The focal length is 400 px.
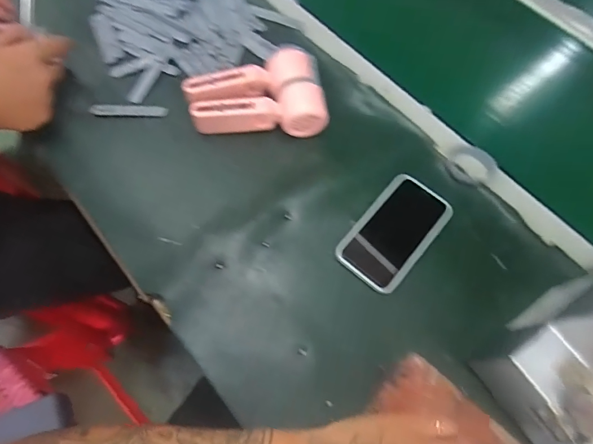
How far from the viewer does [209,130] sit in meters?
0.501

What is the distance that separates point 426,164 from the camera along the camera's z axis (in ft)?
1.672

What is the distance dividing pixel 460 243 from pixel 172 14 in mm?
515

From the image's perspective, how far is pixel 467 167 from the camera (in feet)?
1.765

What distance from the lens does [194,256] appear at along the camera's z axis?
1.489 ft

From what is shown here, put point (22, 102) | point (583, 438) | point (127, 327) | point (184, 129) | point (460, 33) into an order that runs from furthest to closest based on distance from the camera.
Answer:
point (127, 327), point (460, 33), point (184, 129), point (22, 102), point (583, 438)

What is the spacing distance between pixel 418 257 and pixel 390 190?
90 mm

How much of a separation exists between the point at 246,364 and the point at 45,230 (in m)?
0.393

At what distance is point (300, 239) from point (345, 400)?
0.180 meters

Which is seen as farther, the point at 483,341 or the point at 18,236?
the point at 18,236

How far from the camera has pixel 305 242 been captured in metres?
0.476

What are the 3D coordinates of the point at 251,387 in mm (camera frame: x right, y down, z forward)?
(-47, 169, 402)

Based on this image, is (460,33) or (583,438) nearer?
(583,438)

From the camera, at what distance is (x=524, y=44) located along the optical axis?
2.830 feet

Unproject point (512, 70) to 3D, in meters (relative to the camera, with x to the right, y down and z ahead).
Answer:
(0.460, -0.326, 0.902)

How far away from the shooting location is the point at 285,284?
0.452 meters

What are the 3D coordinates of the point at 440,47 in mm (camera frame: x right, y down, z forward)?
(311, -381, 897)

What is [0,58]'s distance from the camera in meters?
0.413

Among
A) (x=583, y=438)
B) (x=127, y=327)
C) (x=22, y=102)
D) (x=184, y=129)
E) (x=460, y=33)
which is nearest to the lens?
(x=583, y=438)

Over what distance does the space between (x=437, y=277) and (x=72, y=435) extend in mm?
393

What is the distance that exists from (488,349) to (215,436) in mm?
307

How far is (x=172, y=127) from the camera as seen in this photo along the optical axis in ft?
1.697
